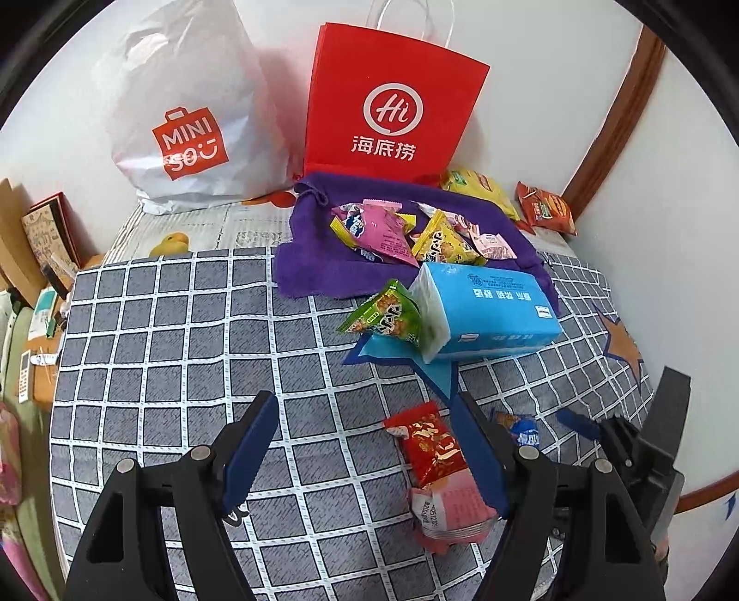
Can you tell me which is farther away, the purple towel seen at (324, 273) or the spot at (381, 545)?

purple towel seen at (324, 273)

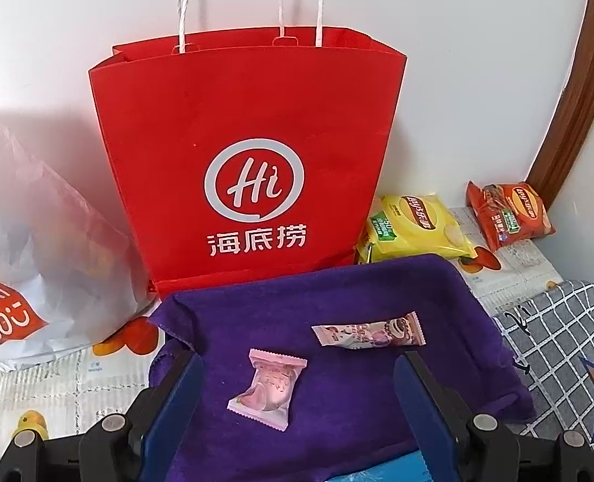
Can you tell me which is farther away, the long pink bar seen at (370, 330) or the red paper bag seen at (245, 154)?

long pink bar

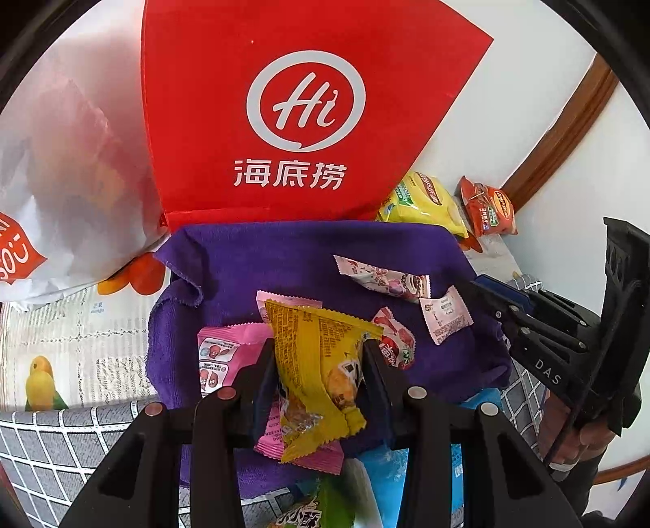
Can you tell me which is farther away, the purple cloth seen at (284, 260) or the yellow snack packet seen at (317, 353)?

purple cloth

